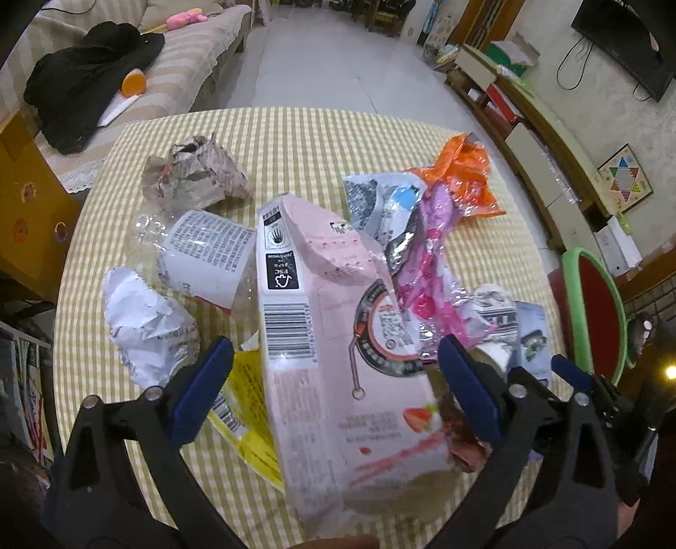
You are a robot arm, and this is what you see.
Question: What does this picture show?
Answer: A gripper's dark jaws are over a checked tablecloth covered with crumpled packaging, paper and a plastic bottle, in a room with a couch and a wall-mounted screen.

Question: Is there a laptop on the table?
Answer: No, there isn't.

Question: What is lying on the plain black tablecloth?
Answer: The tablecloth is actually a pale yellowish check, and crumpled wrappers, paper and a plastic bottle are lying on it.

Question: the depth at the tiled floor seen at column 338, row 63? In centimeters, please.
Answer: 132.2 centimetres

